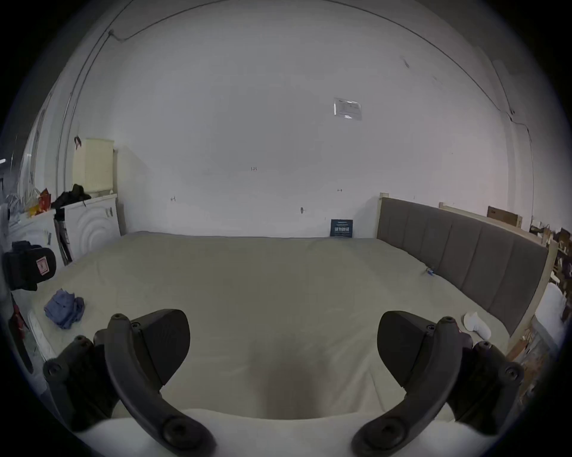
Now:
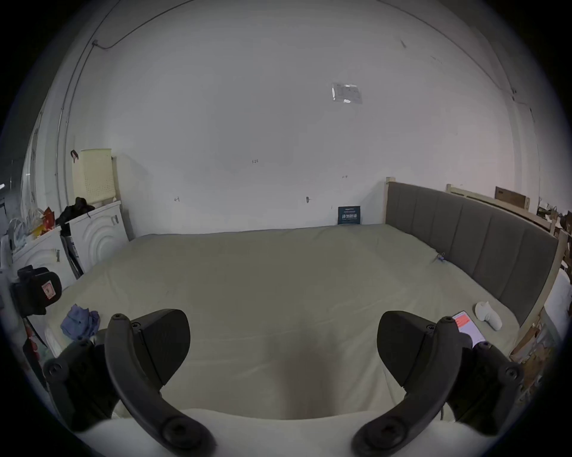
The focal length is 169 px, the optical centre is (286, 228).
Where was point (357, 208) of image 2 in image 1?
[350, 222]
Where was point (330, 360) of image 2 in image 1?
[318, 364]
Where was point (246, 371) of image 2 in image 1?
[232, 372]
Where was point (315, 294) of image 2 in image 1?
[305, 300]
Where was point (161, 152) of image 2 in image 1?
[162, 150]
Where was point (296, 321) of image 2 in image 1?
[285, 325]
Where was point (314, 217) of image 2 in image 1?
[307, 228]
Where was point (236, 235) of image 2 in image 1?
[228, 240]
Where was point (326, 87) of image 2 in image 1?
[327, 101]
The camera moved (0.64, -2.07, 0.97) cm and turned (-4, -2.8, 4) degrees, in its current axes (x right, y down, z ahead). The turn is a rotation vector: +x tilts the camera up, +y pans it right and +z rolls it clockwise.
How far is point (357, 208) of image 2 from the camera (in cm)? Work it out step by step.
Match in image 1: (350, 222)
Lens distortion: small
Corrected for the turn = (350, 222) rotated by (4, 2.8, -4) degrees = (359, 205)
Parallax in y = 205 - 208 = -3 px, too small to triangulate
Depth: about 115.9 cm
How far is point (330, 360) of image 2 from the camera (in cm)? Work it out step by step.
Match in image 1: (318, 364)
Lens distortion: too large to triangulate
Depth: about 28.6 cm
